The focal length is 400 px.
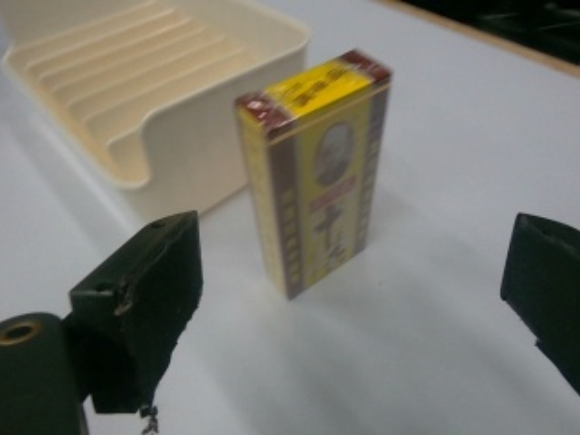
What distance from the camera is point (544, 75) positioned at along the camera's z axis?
354 millimetres

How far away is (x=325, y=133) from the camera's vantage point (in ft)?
0.486

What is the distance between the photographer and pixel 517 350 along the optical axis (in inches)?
7.75

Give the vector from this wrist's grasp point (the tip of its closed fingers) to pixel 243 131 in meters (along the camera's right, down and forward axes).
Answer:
(-0.033, -0.039, 0.038)

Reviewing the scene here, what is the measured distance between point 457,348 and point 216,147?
17.3 cm

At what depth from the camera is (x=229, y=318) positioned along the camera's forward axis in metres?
0.223

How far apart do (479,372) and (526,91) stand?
268mm

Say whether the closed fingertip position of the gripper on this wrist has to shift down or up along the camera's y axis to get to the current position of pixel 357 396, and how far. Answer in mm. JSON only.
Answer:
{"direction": "down", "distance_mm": 81}

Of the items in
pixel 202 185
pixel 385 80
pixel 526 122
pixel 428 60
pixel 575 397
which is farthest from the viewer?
pixel 428 60

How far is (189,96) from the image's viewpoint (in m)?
0.198

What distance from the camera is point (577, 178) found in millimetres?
269

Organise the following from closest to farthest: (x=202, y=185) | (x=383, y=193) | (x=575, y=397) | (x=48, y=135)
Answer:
(x=575, y=397)
(x=202, y=185)
(x=383, y=193)
(x=48, y=135)

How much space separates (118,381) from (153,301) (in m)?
0.014

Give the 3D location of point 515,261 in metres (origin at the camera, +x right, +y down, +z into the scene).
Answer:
(0.052, 0.010, 0.087)

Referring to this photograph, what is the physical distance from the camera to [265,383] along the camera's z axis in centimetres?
19.9

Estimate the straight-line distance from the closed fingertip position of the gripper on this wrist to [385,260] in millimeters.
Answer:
135

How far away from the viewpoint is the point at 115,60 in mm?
294

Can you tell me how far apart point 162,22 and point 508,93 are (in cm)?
30.6

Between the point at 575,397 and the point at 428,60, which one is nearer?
the point at 575,397

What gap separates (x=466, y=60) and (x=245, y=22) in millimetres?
228

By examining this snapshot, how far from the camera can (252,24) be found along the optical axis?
276mm

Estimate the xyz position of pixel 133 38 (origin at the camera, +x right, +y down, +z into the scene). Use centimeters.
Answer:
(-12.6, -14.4, 32.4)

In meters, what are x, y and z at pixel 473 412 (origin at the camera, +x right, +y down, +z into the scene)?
(0.087, 0.093, 0.181)

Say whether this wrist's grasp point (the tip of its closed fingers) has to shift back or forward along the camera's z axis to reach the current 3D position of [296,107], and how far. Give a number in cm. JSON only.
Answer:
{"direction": "forward", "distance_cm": 2.7}

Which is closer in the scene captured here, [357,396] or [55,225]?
[357,396]

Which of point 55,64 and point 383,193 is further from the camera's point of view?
point 55,64

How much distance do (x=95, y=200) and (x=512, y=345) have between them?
11.14 inches
